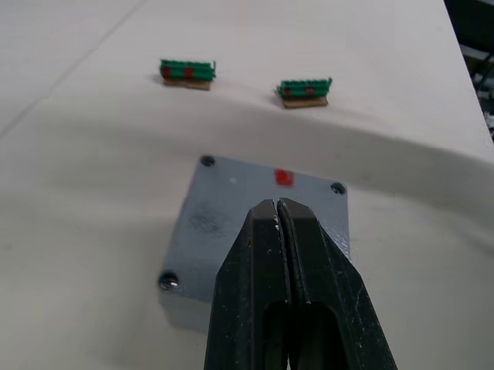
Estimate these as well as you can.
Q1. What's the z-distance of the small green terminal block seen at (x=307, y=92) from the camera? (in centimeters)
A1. 26 cm

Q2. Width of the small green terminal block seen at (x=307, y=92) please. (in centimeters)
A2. 2 cm

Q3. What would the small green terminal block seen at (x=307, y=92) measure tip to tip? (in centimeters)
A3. 4 cm

